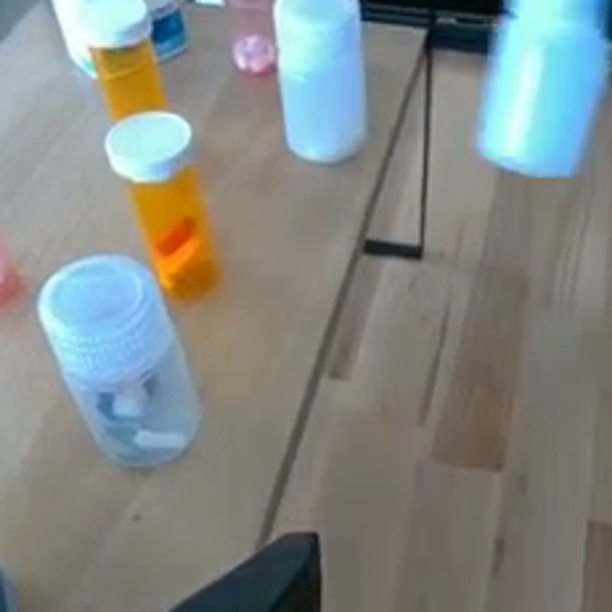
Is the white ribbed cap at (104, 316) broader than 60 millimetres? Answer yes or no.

no

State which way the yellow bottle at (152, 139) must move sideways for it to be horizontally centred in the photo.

right

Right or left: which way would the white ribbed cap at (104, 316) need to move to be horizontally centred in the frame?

right

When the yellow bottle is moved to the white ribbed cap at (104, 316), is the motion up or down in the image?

down

